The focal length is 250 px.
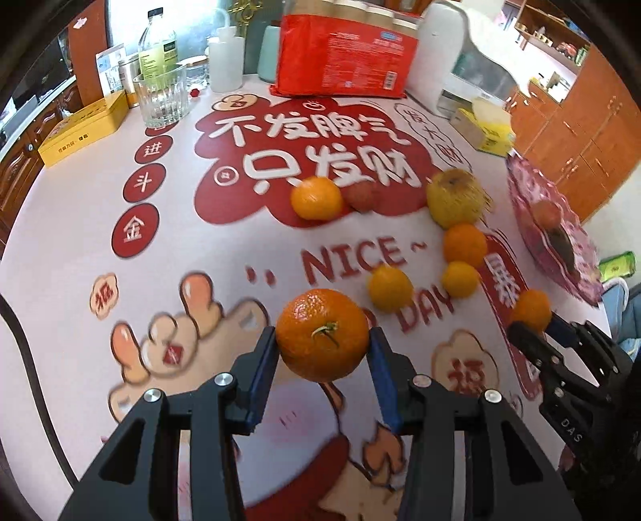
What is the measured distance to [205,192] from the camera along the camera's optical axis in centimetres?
21.2

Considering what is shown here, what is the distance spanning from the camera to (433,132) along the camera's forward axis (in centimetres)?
36.7

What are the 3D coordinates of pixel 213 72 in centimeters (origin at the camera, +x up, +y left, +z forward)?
(33.9, 18.0, 28.7)

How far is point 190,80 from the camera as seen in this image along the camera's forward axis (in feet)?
0.99

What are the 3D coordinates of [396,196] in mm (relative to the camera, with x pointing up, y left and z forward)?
(83, -84, 253)

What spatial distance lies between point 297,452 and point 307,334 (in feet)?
0.32

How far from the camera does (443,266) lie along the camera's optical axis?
220mm

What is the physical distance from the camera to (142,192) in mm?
202

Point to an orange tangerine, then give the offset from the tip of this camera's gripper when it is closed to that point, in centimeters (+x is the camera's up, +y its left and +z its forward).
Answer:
[323, 335], offset (0.8, -0.2, -2.9)

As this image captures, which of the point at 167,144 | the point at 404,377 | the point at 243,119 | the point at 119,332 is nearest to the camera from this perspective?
the point at 404,377

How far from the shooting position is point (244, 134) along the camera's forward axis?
0.868 feet

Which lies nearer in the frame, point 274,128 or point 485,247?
point 485,247

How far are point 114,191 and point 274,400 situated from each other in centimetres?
27.3

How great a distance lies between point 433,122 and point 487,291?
371mm

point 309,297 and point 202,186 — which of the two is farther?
point 202,186

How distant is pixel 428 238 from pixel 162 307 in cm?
24.8

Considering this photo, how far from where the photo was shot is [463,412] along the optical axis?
0.202 feet

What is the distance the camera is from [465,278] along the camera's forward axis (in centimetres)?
18.4
